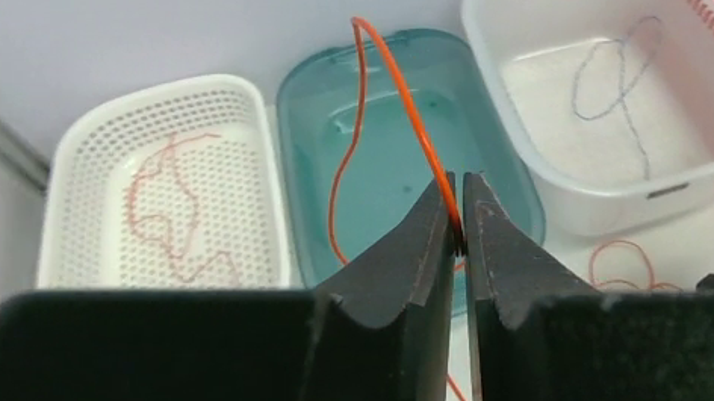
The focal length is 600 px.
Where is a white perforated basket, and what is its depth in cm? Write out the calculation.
Location: (159, 185)
Opposite edges: (50, 181), (279, 181)
Apparent size = 279 - 50 = 229 px
Real size ≈ 26.5 cm
Depth = focal length * real size / apparent size = 600 * 26.5 / 229 = 69.4 cm
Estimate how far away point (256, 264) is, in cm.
67.8
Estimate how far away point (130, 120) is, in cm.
75.2
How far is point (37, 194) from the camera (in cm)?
79.4
